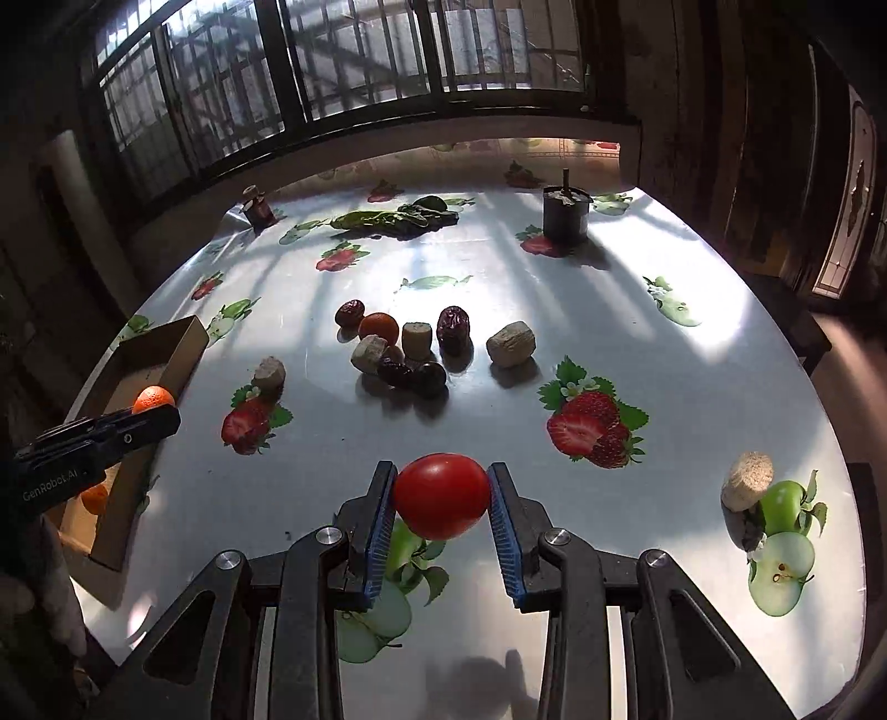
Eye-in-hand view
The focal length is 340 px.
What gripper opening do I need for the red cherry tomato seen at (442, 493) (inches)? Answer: 1.2 in
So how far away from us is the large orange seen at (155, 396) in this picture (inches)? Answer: I'd say 6.4 in.
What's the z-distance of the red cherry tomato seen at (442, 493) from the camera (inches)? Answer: The depth is 4.0 in.
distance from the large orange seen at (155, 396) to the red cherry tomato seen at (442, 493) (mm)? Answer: Looks like 195 mm.
